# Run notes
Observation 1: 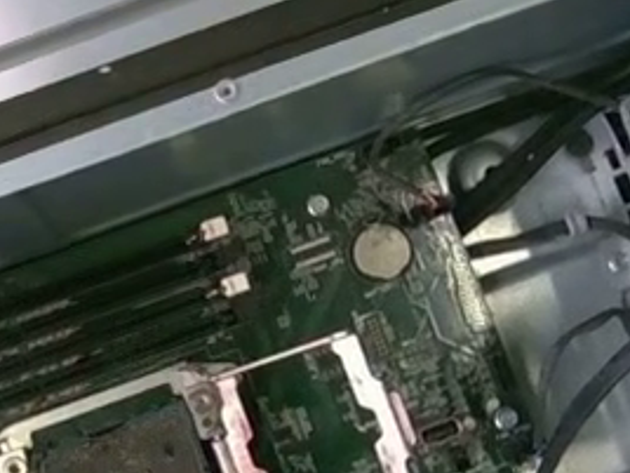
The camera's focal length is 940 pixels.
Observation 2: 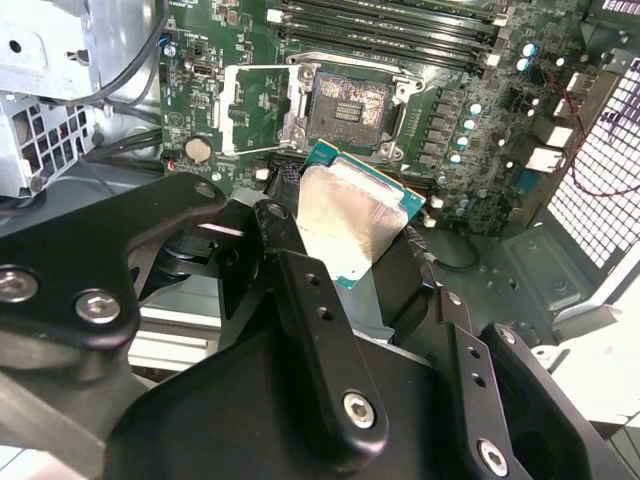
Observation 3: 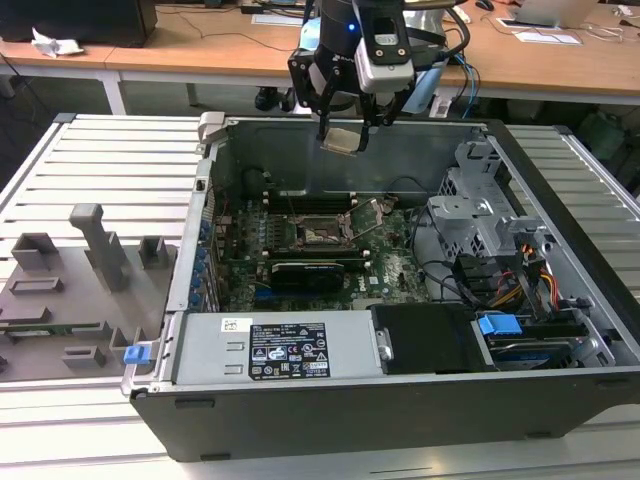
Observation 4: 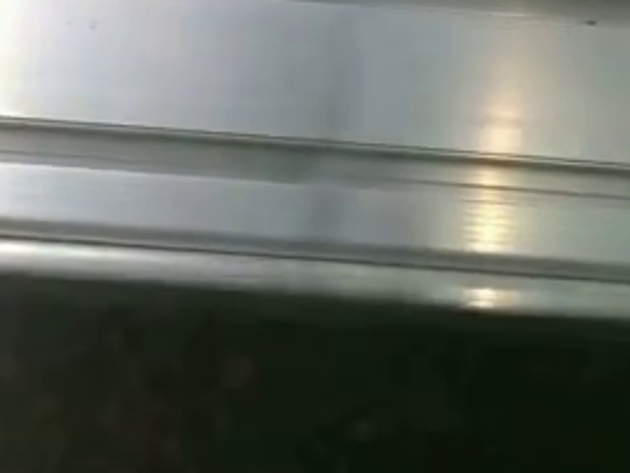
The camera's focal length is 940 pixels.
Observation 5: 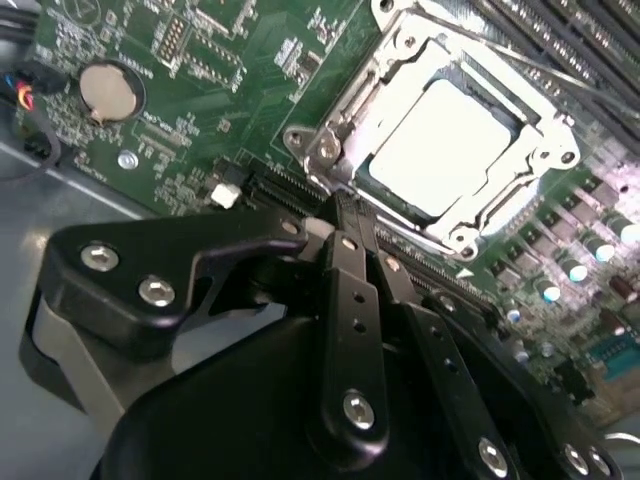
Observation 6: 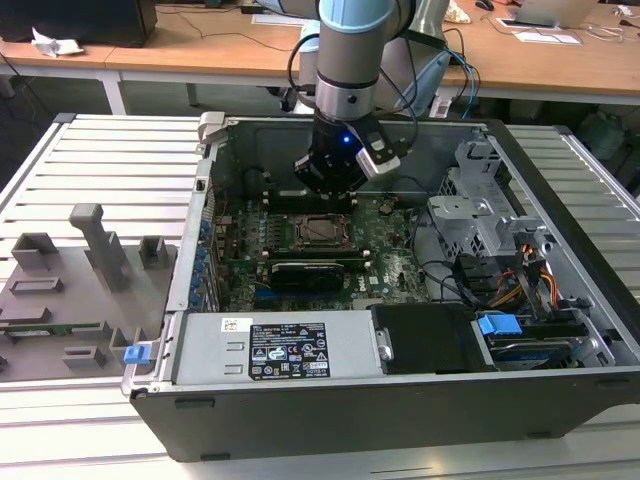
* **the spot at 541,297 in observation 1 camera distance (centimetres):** 36.8
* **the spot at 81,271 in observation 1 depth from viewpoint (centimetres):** 32.6
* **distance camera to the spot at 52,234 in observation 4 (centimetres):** 19.7
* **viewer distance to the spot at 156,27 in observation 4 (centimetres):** 20.4
